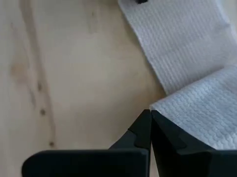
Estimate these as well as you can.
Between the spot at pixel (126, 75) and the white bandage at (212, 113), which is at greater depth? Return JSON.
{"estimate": "spot at pixel (126, 75)"}
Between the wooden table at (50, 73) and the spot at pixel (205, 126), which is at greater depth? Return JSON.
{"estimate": "wooden table at (50, 73)"}
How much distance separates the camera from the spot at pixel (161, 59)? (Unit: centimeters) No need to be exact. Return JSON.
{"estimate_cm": 13}
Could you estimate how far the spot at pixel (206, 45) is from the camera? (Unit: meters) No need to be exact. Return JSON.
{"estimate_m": 0.13}
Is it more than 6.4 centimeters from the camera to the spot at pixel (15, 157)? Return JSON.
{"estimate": true}
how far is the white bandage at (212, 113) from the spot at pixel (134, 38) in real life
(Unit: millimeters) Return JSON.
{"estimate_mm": 83}
